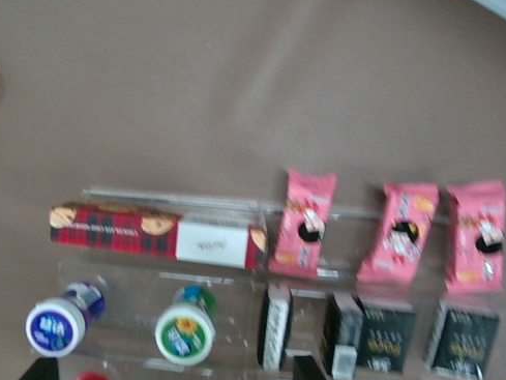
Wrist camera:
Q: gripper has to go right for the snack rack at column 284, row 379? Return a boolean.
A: true
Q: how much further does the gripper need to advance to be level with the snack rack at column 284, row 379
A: approx. 0.269 m
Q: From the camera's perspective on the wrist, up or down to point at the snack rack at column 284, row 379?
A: down
